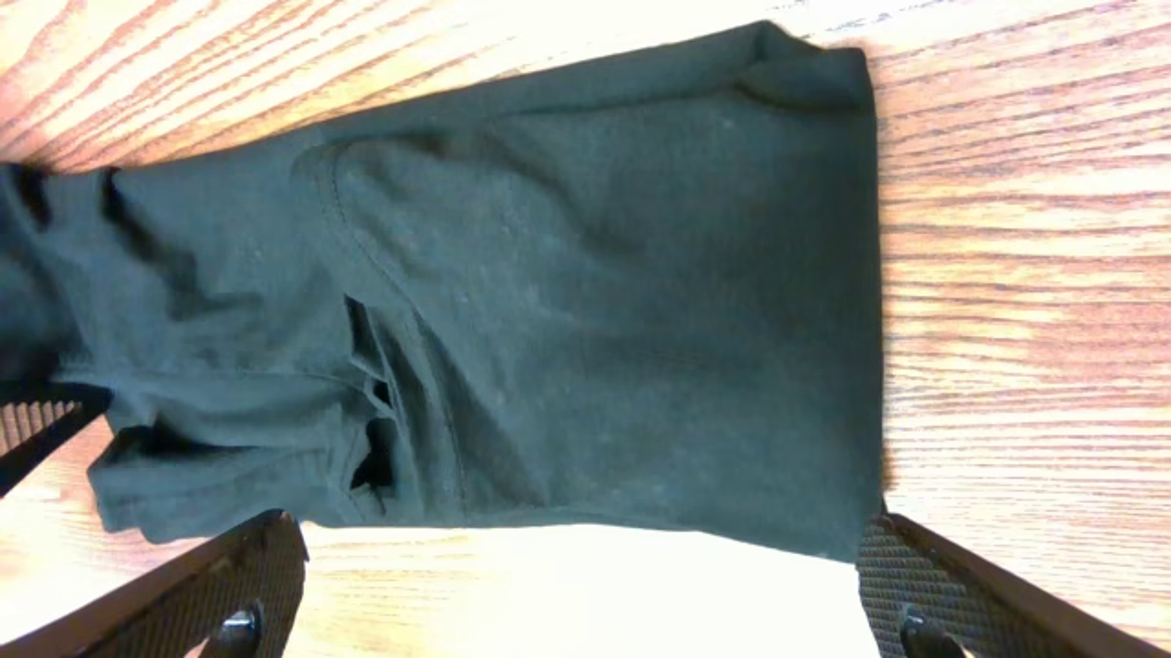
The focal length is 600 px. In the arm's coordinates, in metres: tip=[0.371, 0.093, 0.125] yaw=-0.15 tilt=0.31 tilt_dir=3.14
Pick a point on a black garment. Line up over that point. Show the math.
Black garment: pixel (485, 307)
Going straight down, the gripper lands at: (692, 276)
Error right in the image ≈ -0.075 m
Error up in the image ≈ -0.023 m
Image right, in the arm's axes = (cos(yaw), sin(yaw)) = (cos(-0.15), sin(-0.15)) = (0.989, -0.149)
Image up, in the arm's axes = (-sin(yaw), cos(yaw)) = (0.149, 0.989)
Move = error right × image right + error up × image up = -0.075 × (0.989, -0.149) + (-0.023) × (0.149, 0.989) = (-0.078, -0.012) m
New position = tip + move = (0.371, 0.093) + (-0.078, -0.012) = (0.293, 0.081) m
Distance to move = √((-0.078)² + (-0.012)²) = 0.079 m
Lined up before the move (within 0.02 m)? 0.079 ≥ 0.02, so no
